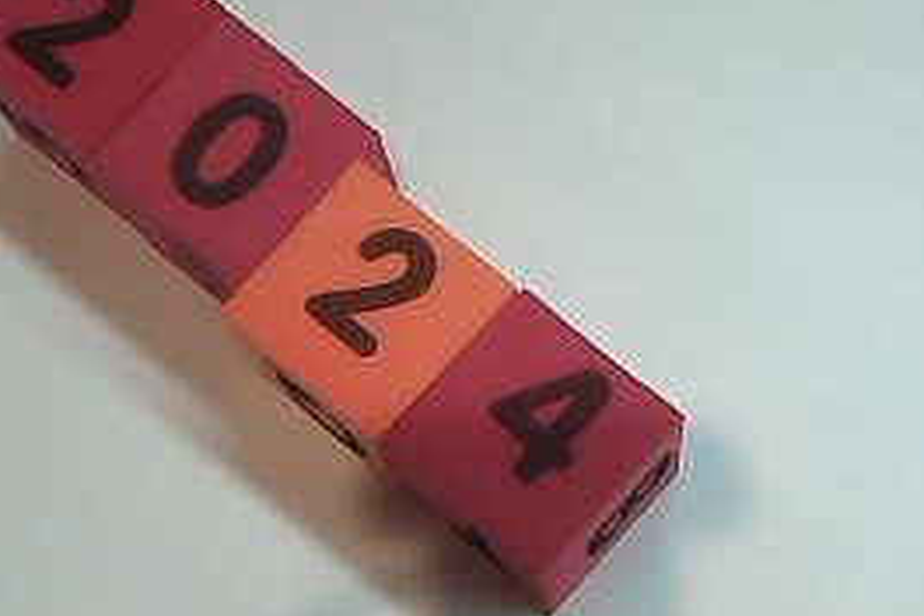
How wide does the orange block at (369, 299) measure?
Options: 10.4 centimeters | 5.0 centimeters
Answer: 5.0 centimeters
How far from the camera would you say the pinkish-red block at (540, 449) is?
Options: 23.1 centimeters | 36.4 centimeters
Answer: 36.4 centimeters
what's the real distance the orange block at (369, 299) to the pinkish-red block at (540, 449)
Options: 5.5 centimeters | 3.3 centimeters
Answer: 5.5 centimeters
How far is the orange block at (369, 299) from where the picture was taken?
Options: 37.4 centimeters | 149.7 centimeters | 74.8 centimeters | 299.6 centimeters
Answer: 37.4 centimeters
